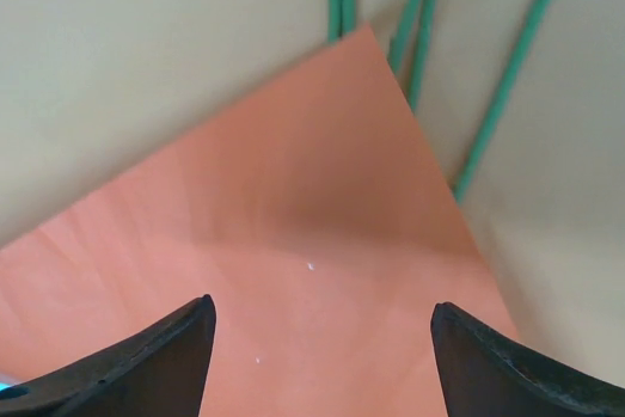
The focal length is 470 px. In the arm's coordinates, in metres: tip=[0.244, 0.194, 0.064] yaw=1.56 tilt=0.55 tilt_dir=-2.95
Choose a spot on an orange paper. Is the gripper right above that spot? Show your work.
Orange paper: at (302, 209)
Where the gripper would land: (339, 256)
Gap right in the image: about -0.013 m
Gap up in the image: about 0.022 m
Image right, in the arm's axes = (cos(yaw), sin(yaw)) = (cos(1.56), sin(1.56)) = (0.011, 1.000)
Image up, in the arm's axes = (-sin(yaw), cos(yaw)) = (-1.000, 0.011)
Move = gap right * image right + gap up * image up = -0.013 * (0.011, 1.000) + 0.022 * (-1.000, 0.011) = (-0.022, -0.013) m
Target = tip + move = (0.244, 0.194) + (-0.022, -0.013) = (0.222, 0.181) m
Distance to move = sqrt((-0.022)^2 + (-0.013)^2) = 0.026 m
Lined up (within 0.02 m)? 0.026 >= 0.02, so no
